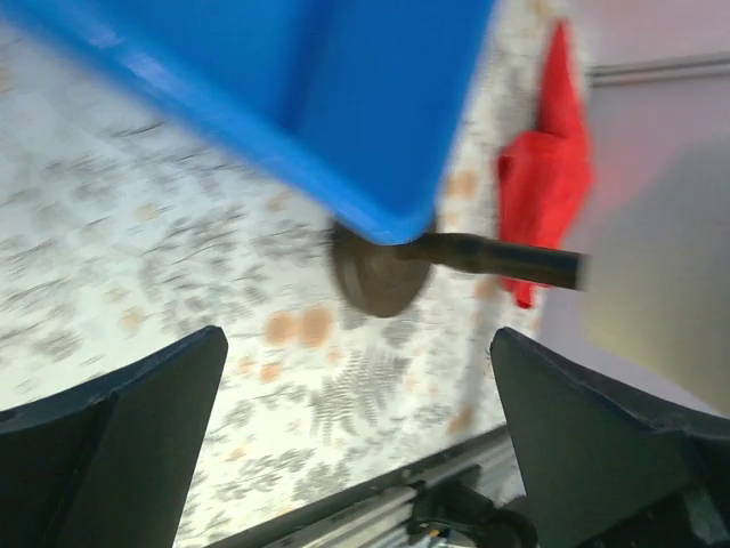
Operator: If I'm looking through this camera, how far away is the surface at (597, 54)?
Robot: ~81.5 cm
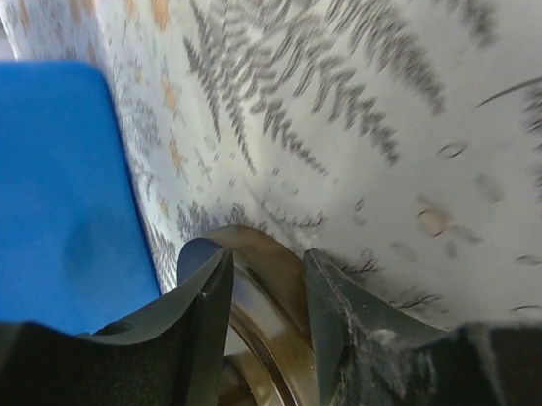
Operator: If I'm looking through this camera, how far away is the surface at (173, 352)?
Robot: ~6.2 cm
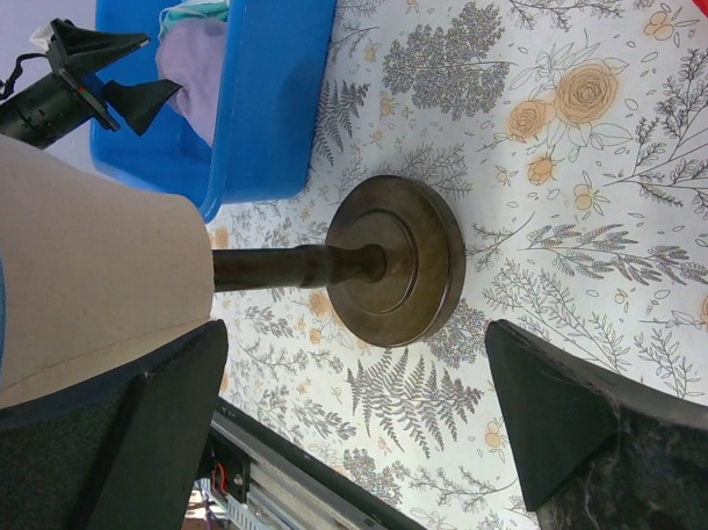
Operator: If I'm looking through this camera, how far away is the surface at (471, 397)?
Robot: ~36.9 cm
